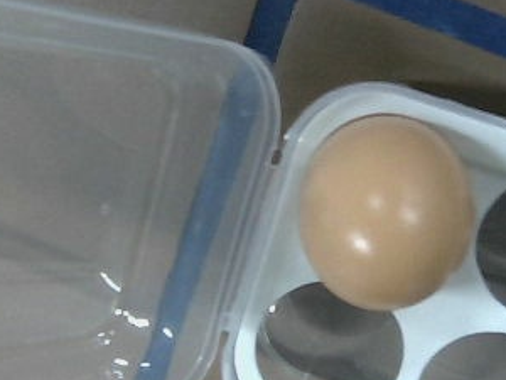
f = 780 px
Does the width of the brown egg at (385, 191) exceed 0.018 m? Yes or no?
=> Yes.
To be horizontally centred in the wrist-camera photo, does the brown egg need to move right or left?
=> Left.
